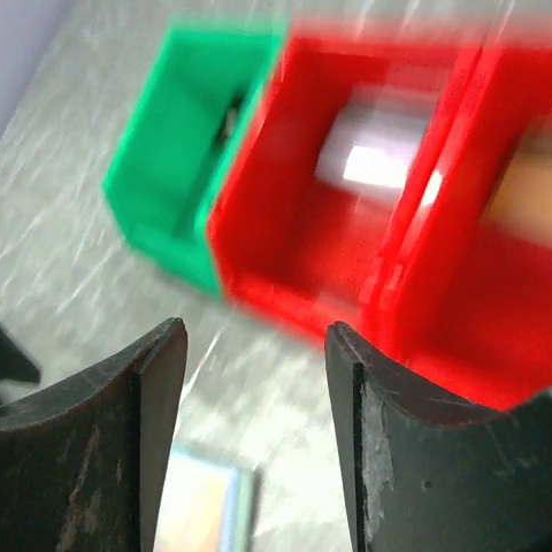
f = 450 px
Query: Tell me the gap between the fingertips and the small red bin at (304,247). Give it in millimetres.
Result: 182 millimeters
